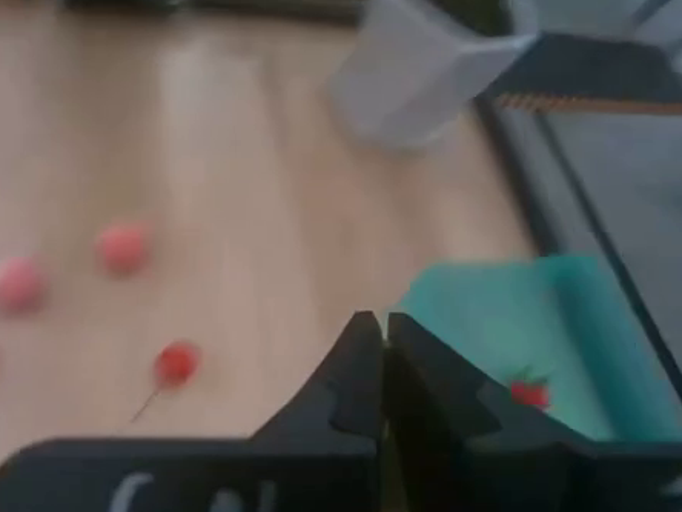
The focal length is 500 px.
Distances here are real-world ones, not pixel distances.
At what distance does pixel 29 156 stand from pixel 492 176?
43.3 cm

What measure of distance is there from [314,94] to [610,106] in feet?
7.38

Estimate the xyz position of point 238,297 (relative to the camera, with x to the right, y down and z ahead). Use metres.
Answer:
(-0.077, 0.031, 0.370)

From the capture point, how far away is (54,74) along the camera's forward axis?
402 mm

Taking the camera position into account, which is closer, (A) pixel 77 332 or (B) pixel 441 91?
(A) pixel 77 332

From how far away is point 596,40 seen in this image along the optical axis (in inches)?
97.84

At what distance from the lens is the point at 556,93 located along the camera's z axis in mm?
2118

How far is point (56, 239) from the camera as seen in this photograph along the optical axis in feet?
1.12

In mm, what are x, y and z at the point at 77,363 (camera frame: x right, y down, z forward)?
(-168, 68, 309)

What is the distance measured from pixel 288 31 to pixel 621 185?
1971mm

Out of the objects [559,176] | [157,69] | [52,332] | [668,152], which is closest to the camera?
[52,332]

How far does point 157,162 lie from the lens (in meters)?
0.40

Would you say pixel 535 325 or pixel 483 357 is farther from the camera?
pixel 535 325

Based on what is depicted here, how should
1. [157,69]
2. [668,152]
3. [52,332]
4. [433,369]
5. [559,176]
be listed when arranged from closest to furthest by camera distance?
[433,369], [52,332], [157,69], [559,176], [668,152]

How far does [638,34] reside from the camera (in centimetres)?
264.9

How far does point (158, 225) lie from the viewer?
0.37 m

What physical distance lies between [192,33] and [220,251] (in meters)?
0.24

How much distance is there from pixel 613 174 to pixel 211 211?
2.13 metres

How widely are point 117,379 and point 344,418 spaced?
0.29 meters

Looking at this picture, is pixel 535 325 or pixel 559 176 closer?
pixel 535 325

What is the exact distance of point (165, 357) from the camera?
1.044ft

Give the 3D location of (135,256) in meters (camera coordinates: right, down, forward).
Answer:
(-0.146, 0.000, 0.349)

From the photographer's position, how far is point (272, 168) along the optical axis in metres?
0.44
